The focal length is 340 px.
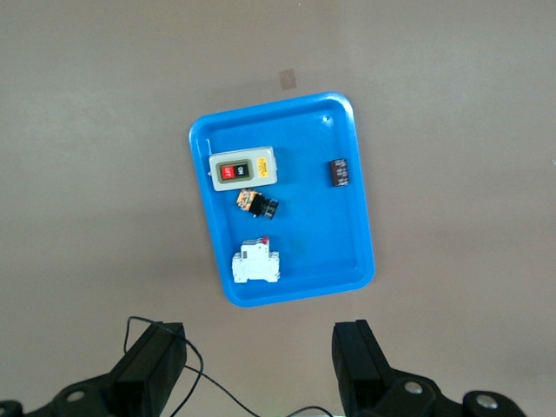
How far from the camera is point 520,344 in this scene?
62.9 cm

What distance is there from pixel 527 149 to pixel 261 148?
1.447ft

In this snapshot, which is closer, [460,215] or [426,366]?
[460,215]

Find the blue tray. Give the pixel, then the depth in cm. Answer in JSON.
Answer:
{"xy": [304, 244], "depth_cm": 59.7}

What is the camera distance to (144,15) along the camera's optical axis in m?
0.523

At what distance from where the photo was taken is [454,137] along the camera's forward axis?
1.809 ft

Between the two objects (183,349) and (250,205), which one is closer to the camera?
(183,349)

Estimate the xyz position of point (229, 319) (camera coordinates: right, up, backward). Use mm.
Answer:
(-96, -201, -630)

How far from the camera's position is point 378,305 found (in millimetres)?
618

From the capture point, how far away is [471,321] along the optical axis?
0.621 metres

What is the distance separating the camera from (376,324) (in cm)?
62.7

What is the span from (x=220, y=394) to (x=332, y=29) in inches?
27.30

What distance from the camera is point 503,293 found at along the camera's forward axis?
0.607 m

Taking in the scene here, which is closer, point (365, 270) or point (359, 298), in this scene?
point (365, 270)

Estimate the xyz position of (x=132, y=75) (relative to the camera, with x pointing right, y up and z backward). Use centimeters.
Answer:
(-24.0, 22.2, -54.2)

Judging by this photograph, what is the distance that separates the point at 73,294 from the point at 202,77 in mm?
461

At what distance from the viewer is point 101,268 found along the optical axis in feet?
2.012

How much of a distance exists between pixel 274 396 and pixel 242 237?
33.3cm
